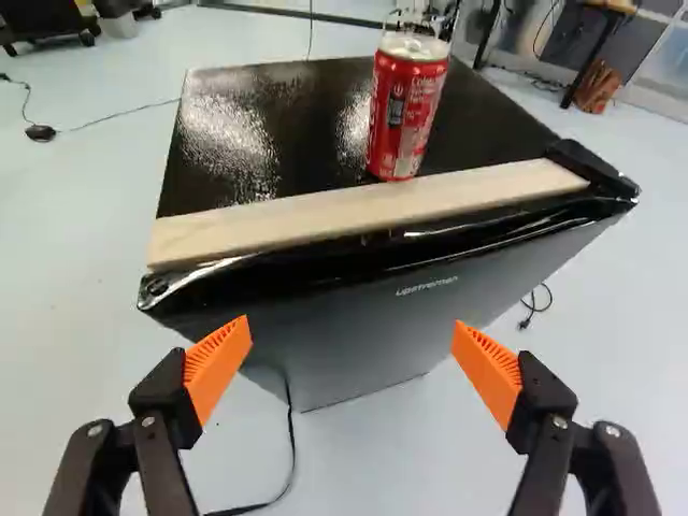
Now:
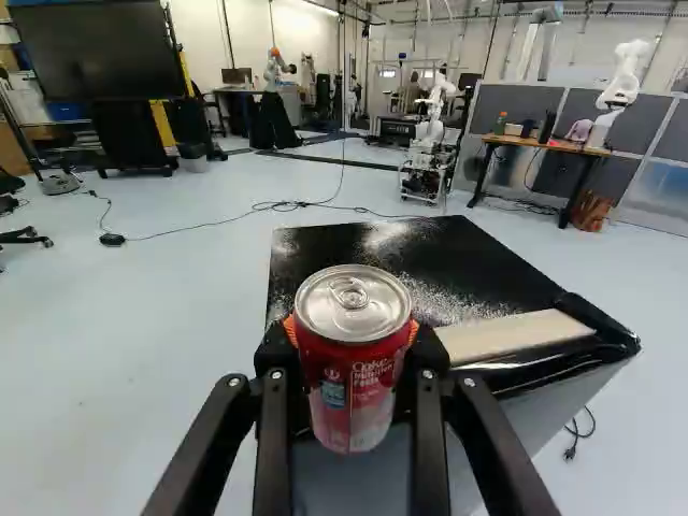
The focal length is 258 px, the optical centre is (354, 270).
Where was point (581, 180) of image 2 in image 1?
[597, 45]
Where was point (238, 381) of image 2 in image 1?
moved
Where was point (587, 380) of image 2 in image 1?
[569, 239]
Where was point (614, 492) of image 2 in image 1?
[558, 354]
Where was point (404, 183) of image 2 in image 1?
hidden
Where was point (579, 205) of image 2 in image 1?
[588, 80]
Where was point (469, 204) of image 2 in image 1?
hidden
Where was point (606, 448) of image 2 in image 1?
[558, 320]
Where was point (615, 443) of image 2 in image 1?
[567, 316]
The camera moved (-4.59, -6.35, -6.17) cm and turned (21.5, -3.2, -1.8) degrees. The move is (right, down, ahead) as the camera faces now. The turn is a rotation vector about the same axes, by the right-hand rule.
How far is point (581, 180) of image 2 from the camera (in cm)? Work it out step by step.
In image 1: (597, 45)
Lens distortion: too large to triangulate
Depth by eye: about 251.1 cm
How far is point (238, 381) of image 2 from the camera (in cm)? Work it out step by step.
In image 1: it moved, so can't triangulate
Depth by eye: about 12.2 cm
